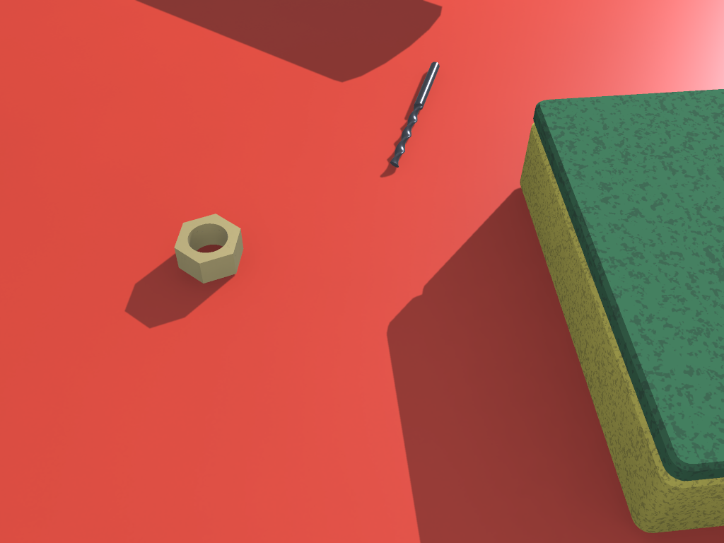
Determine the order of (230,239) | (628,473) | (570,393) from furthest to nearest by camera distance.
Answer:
(230,239), (570,393), (628,473)

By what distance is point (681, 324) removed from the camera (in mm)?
185

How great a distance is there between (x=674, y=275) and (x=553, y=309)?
4.0 centimetres

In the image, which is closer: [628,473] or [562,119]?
[628,473]

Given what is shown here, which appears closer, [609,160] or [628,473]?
[628,473]

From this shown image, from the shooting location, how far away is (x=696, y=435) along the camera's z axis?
0.549 feet

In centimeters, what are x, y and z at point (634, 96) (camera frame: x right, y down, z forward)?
(7.5, -4.8, 23.7)

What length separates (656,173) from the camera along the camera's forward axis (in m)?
0.216

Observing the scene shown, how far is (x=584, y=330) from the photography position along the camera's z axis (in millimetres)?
208

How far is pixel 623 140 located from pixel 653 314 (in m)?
0.058

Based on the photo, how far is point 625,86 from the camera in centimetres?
29.0

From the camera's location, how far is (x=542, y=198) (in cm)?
23.4

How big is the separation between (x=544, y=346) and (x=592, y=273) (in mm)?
28

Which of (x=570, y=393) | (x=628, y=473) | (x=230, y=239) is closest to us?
(x=628, y=473)

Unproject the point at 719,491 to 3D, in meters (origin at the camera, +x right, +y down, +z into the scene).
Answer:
(0.072, 0.044, 0.172)

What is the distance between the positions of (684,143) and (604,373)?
0.227ft

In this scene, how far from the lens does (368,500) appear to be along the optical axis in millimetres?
191

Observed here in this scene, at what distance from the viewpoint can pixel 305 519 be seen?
18.8 cm

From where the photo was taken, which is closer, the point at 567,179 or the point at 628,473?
the point at 628,473

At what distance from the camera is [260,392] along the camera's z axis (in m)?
0.209

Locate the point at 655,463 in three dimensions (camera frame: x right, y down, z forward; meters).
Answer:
(0.059, 0.039, 0.172)

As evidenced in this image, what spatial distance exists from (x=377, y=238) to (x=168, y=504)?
3.69 inches

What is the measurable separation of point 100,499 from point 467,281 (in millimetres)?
108
